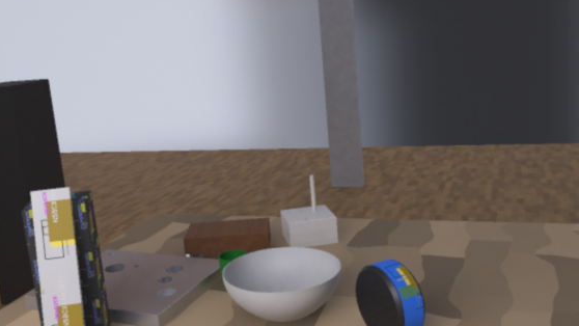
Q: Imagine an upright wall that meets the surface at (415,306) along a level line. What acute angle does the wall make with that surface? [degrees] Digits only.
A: 11
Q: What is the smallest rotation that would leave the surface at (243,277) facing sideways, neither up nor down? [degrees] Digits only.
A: 32
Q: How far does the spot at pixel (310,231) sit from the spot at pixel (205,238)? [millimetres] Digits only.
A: 164
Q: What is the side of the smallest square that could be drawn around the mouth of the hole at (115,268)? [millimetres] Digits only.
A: 33
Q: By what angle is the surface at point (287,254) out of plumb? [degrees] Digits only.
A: 12
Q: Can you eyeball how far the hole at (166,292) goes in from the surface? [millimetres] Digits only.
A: 8
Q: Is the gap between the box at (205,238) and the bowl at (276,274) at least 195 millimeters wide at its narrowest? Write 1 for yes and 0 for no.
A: 0
